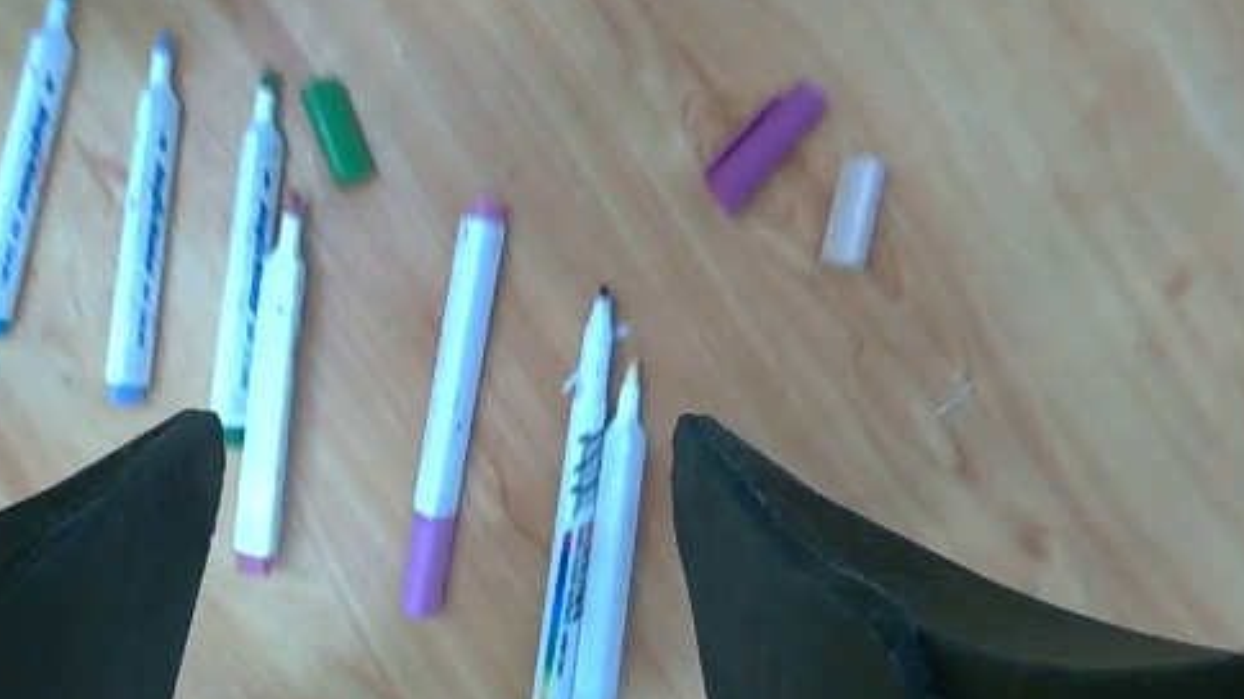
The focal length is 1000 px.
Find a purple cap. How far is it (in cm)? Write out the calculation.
Pixel: (777, 129)
Endpoints: (715, 198), (815, 85)
Span in pixels = √((815 − 715)² + (198 − 85)²) = 151 px
Actual span ≈ 4.2 cm
Distance from the camera = focal length × actual span / span in pixels = 1000 × 4.2 / 151 = 27.8 cm
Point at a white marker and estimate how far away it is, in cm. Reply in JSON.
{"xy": [39, 104], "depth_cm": 29.9}
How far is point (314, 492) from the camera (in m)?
0.301
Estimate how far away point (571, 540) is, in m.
0.287
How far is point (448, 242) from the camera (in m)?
0.298
